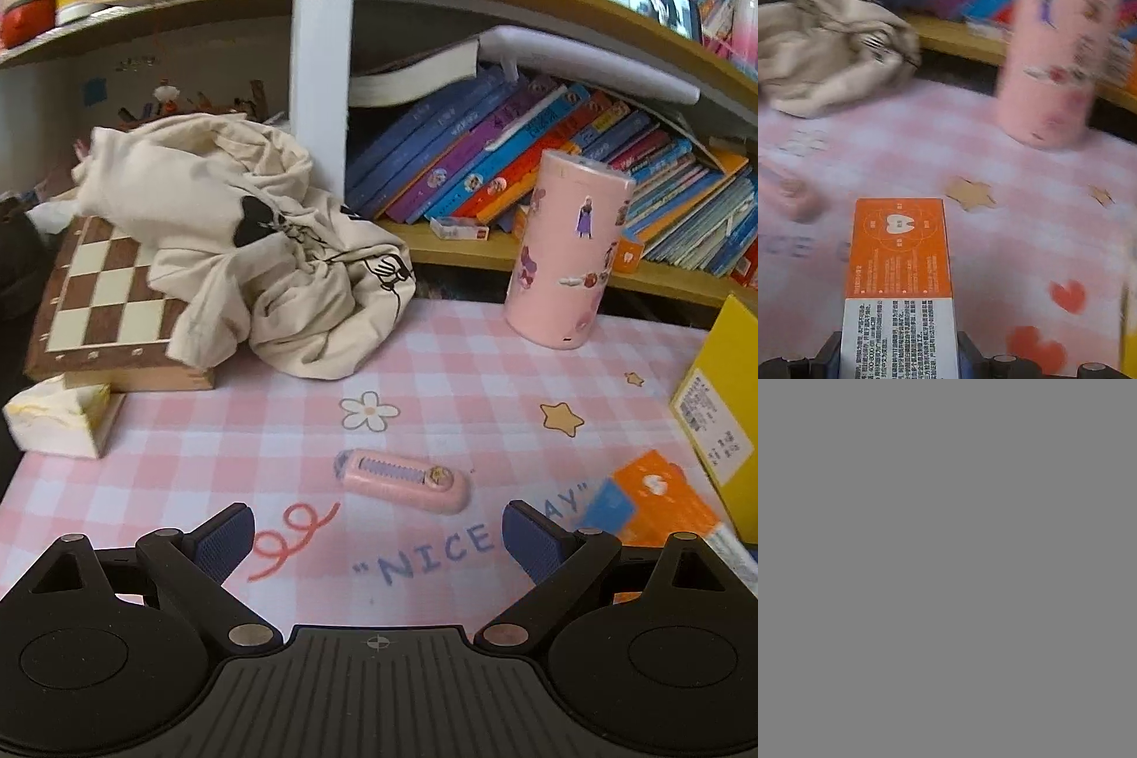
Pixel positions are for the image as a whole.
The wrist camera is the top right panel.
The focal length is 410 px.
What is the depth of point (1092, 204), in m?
0.291
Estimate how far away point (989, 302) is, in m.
0.231
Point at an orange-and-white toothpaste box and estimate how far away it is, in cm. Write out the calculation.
Pixel: (897, 301)
Edges: (842, 326), (956, 324)
Span in pixels = √((956 - 842)² + (326 - 324)²) = 114 px
True span ≈ 3.5 cm
Depth = focal length · true span / span in pixels = 410 · 3.5 / 114 = 12.6 cm
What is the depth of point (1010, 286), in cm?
23.8
